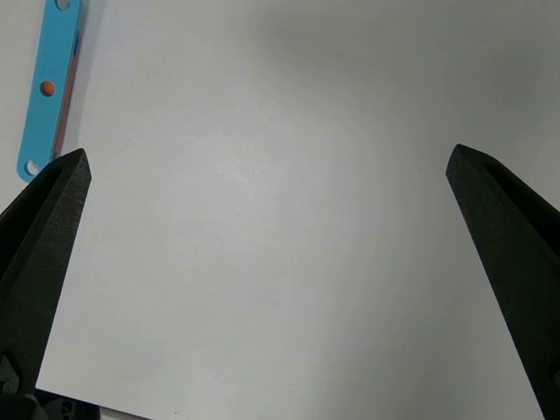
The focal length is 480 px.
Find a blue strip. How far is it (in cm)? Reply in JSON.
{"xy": [60, 21], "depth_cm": 26.8}
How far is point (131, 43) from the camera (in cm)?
27.7
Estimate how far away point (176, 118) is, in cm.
28.4
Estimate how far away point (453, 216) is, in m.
0.272
